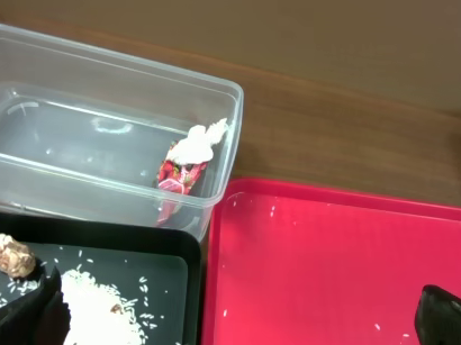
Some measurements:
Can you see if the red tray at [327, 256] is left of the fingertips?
Nope.
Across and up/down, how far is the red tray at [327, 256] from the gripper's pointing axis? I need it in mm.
Right 103 mm, down 207 mm.
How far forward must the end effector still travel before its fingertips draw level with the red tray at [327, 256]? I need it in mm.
279 mm.
